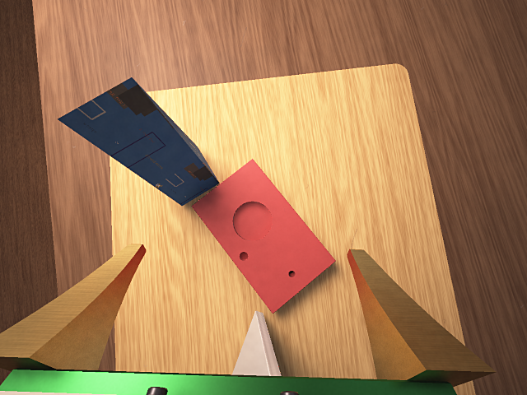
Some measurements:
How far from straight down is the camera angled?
6°.
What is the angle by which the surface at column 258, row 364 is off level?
79°.
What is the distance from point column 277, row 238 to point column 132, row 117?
14 cm.
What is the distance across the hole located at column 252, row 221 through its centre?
4 cm.
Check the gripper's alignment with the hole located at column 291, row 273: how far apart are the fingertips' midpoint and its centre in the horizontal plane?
5 cm.
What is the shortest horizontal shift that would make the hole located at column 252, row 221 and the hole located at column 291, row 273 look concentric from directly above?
6 cm.
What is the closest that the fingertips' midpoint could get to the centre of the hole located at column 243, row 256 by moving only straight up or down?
2 cm.
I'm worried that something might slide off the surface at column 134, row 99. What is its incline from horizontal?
65°.
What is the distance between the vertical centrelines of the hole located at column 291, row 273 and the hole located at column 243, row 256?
5 cm.
